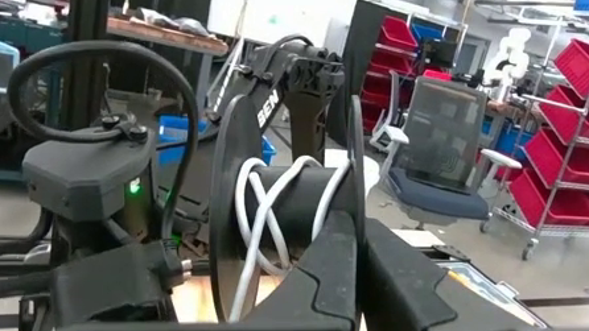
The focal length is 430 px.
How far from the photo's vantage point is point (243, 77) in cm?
44.2

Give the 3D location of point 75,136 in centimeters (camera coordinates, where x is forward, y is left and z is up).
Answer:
(27.0, 13.5, 1.8)

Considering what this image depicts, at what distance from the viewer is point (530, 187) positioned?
3.108 m

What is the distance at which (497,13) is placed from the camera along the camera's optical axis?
529.6 centimetres

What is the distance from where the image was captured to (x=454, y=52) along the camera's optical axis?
185.85 inches

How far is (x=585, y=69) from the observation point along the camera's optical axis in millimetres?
2773

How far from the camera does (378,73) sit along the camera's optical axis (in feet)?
15.500

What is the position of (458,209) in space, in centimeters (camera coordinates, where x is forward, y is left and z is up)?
(220.9, -86.8, -23.0)

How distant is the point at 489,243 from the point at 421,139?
109.4 centimetres

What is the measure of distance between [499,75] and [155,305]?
362.8cm

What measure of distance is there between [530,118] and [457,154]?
113.7 centimetres

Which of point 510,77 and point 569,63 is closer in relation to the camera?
point 569,63

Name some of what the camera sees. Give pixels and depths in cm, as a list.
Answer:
- small black reel (281,218): 12.4 cm

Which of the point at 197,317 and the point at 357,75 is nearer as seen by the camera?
the point at 197,317

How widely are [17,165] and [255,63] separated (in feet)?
7.586

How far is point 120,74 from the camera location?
10.881 ft

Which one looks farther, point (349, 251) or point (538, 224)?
point (538, 224)

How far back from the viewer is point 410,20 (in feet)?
16.735
